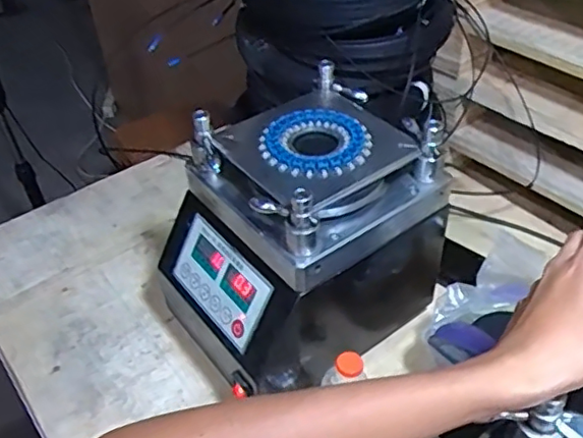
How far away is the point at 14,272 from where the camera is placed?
0.906m

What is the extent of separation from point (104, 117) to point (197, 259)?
7.314ft

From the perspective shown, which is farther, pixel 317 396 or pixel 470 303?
pixel 470 303

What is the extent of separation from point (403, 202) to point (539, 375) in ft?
1.010

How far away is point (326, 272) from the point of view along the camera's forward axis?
59.7cm

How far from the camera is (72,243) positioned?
961 mm

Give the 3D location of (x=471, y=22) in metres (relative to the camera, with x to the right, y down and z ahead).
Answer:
(0.310, -0.337, 1.033)

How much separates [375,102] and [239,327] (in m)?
0.483

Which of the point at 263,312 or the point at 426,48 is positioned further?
the point at 426,48

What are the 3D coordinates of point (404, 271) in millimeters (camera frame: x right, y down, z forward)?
(147, 68, 781)

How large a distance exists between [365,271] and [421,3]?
1.329 feet

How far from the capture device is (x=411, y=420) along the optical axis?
352 millimetres

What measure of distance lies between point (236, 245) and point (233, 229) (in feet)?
0.060

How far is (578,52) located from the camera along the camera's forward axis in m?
0.925

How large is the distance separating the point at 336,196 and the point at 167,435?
31.4 centimetres

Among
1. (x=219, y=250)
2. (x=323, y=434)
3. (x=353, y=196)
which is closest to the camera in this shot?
(x=323, y=434)

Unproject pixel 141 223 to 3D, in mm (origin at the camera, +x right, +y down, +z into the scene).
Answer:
(-238, 7, 969)

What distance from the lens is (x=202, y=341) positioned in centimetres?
80.3

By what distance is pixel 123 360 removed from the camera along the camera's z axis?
788mm

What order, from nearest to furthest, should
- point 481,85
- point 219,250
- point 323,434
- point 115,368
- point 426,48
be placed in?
point 323,434 < point 219,250 < point 115,368 < point 426,48 < point 481,85

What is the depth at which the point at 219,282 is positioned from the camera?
2.234 ft

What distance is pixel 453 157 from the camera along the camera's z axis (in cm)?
128.4

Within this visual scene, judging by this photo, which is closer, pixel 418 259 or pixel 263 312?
pixel 263 312
